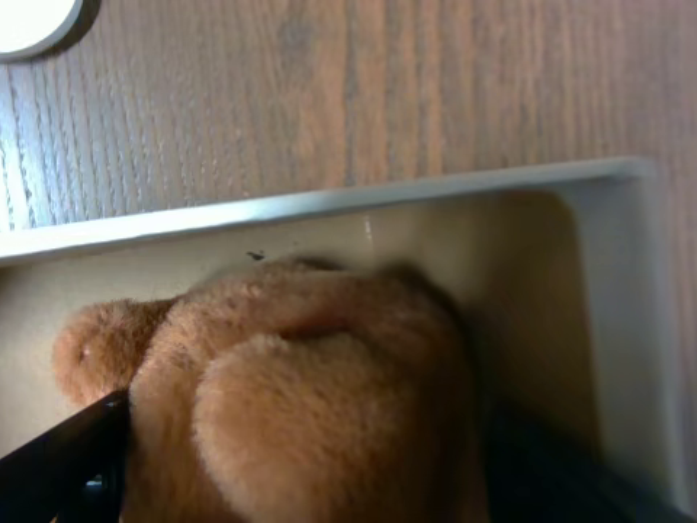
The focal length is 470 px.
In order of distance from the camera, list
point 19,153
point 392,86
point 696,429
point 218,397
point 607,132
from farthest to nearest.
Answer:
point 696,429
point 607,132
point 392,86
point 19,153
point 218,397

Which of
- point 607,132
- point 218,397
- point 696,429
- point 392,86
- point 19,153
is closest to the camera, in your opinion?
point 218,397

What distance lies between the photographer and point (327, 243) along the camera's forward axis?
158 millimetres

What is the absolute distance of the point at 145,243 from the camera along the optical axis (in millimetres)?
141

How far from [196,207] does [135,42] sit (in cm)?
5.3

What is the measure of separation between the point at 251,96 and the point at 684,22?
18.0cm

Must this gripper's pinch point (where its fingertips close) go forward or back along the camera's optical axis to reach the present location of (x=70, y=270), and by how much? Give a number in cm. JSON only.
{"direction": "forward", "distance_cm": 4.1}

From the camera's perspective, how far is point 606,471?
0.225ft

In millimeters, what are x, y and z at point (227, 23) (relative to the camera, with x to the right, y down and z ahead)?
(-39, -76, 147)

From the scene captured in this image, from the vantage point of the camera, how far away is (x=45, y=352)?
0.436 ft

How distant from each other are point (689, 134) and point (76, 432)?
9.49 inches

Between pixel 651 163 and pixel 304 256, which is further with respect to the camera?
pixel 651 163

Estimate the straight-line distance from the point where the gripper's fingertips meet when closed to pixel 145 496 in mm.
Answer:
31

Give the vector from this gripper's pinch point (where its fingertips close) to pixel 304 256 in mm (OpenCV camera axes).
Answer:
(-6, -36, 61)

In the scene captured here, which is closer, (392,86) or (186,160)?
(186,160)

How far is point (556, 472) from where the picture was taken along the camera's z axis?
70 mm

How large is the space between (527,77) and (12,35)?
0.560 ft

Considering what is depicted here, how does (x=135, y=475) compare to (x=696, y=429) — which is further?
(x=696, y=429)

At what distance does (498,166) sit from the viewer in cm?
17.9

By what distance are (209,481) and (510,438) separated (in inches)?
2.04

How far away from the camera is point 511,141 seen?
0.592 feet

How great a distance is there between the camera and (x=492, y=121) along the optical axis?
0.583ft

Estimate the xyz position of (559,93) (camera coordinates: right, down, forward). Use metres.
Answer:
(0.080, -0.064, 0.186)

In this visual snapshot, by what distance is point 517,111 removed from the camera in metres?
0.181

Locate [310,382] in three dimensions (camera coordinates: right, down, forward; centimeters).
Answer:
(-0.7, 2.1, 8.2)

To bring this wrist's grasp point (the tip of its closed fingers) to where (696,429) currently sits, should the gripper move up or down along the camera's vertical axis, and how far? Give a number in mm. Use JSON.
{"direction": "down", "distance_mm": 38}
